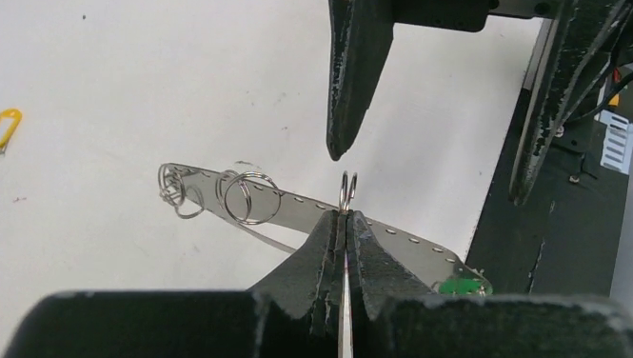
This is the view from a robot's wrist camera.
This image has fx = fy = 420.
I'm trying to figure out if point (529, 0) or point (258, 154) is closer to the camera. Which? point (529, 0)
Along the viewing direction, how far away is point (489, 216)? 38.6cm
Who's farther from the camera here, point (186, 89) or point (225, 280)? point (186, 89)
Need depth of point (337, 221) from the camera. 12.9cm
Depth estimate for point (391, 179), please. 40.6cm
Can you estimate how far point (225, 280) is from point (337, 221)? 27.3cm
